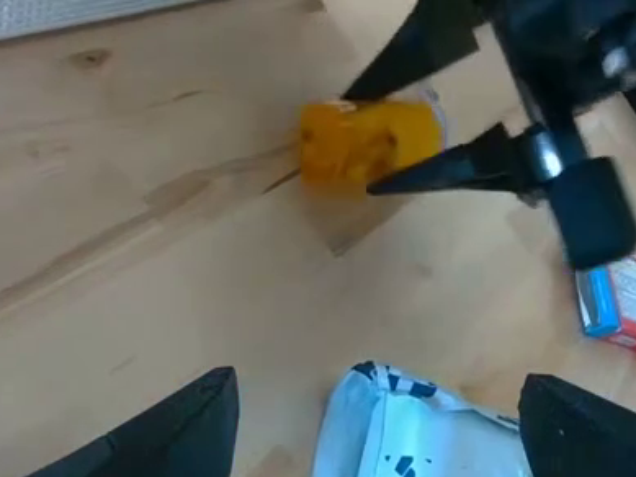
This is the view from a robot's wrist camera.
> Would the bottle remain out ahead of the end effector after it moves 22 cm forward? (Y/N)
N
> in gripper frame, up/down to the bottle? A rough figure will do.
4 cm up
